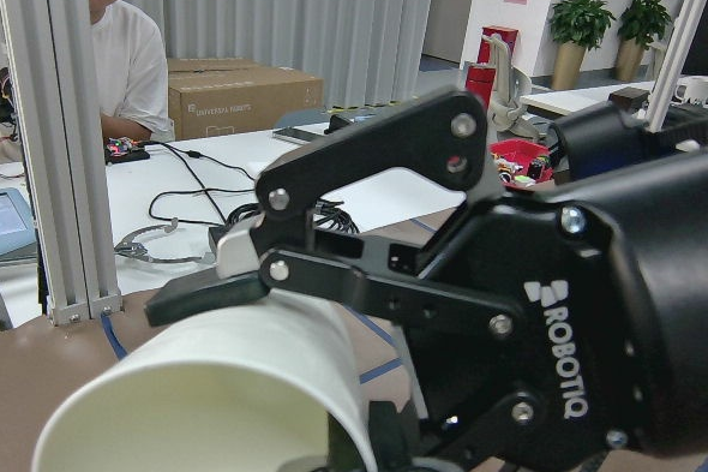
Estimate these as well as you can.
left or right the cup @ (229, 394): Left
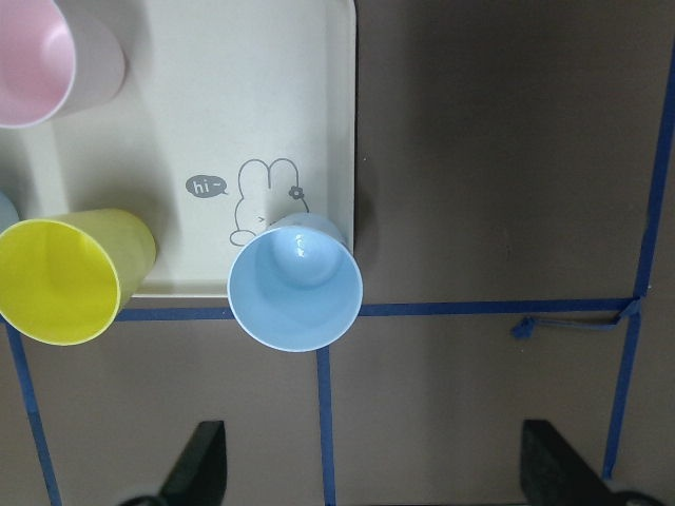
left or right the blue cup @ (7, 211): Left
